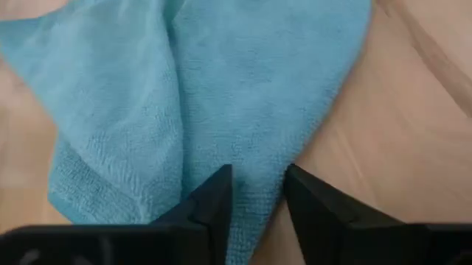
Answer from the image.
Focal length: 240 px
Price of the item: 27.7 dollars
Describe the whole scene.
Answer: A light blue cloth lies on a pale brown, wood-like surface, with part of it folded over on the left. The black jaws of a gripper reach in from the bottom of the picture.
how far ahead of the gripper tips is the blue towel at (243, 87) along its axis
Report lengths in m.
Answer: 0.033
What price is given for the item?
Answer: The price given is 27.7 dollars.
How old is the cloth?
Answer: I can't tell the cloth's age from a photo.
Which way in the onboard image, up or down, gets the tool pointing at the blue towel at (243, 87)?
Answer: up
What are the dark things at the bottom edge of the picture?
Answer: The gripper's black jaws
